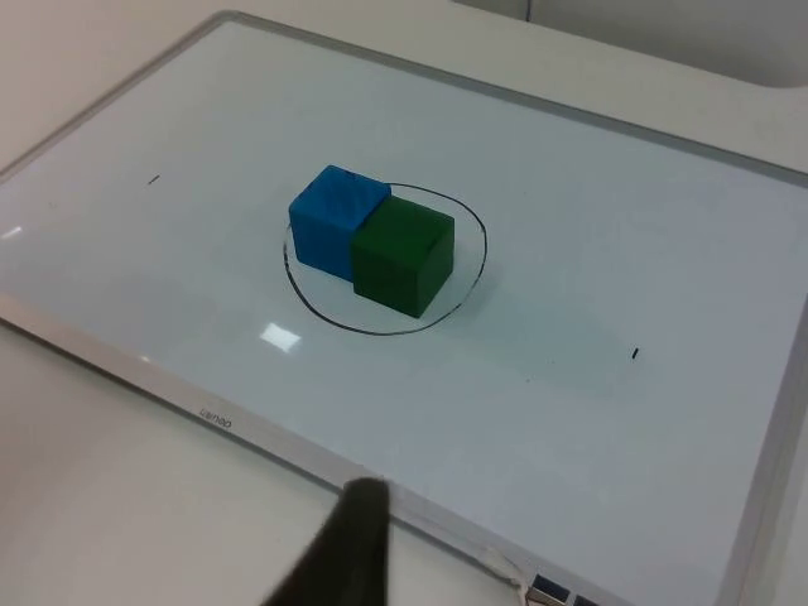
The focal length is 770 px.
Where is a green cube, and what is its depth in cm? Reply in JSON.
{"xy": [402, 249], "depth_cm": 46.8}
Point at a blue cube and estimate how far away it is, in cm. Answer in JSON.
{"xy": [341, 198], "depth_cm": 49.6}
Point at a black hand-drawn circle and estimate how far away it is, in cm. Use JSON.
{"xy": [309, 306], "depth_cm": 50.7}
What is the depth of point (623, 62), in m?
0.700
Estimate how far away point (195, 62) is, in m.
0.707
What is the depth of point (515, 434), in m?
0.438
